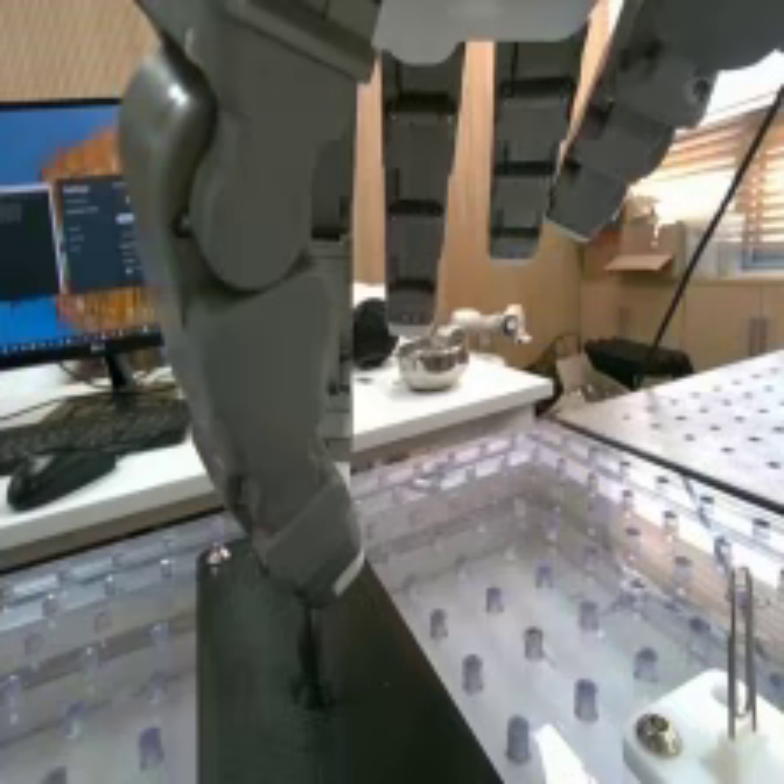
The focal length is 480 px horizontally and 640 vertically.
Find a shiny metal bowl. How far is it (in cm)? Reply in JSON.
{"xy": [432, 362], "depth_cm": 73.8}
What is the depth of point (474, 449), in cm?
32.9
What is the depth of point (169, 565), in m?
0.240
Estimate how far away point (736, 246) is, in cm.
248.1
